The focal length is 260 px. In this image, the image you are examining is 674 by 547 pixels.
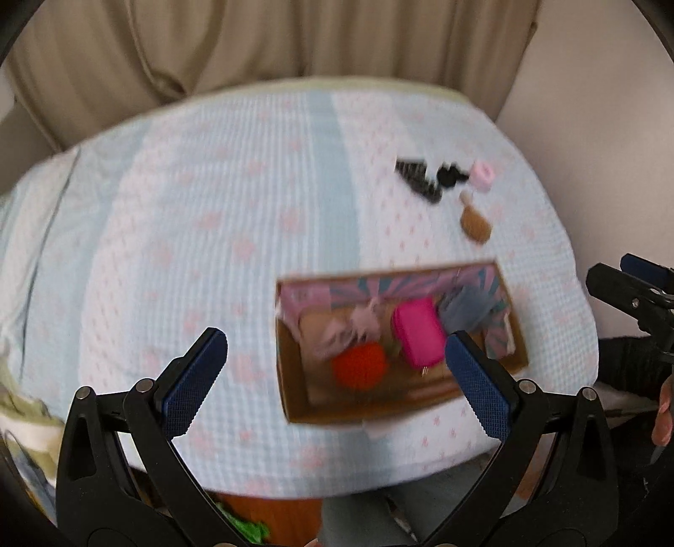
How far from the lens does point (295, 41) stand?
2.086 feet

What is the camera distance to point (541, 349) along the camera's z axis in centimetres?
35.9

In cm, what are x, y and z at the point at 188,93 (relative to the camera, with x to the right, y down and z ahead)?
(-53.1, -58.6, 67.1)

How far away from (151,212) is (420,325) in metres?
0.58

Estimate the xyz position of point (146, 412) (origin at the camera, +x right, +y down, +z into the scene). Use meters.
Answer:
(-0.057, 0.046, 0.051)

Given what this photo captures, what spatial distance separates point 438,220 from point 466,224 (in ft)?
0.20

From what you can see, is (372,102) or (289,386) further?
(372,102)

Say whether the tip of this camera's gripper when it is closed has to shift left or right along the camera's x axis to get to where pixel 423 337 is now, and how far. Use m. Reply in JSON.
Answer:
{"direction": "right", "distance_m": 0.122}

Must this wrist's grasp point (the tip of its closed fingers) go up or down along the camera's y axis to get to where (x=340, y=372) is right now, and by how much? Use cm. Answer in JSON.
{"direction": "down", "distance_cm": 11.0}

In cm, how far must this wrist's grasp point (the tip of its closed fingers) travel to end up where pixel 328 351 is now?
19.7

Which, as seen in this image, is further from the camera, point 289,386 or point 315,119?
point 315,119

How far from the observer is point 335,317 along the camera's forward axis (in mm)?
389

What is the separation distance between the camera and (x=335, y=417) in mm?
237

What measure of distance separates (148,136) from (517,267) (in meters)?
1.05

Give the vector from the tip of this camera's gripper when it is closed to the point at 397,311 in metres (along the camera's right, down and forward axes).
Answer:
(0.088, 0.042, 0.234)

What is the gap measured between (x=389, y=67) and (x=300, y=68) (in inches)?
12.75

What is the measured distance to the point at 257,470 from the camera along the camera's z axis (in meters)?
0.27

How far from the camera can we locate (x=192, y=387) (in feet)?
0.24

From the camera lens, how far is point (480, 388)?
75mm

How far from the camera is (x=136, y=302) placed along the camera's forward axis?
373mm

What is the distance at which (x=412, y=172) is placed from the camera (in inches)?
19.41

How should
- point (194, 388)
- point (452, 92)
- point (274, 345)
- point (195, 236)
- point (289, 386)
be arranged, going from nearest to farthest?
point (194, 388) < point (289, 386) < point (274, 345) < point (195, 236) < point (452, 92)

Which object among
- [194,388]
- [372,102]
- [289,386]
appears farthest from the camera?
[372,102]

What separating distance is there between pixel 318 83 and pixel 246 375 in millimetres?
843

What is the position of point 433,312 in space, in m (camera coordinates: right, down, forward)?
(0.140, 0.080, 0.355)

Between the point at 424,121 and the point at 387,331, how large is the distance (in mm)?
590
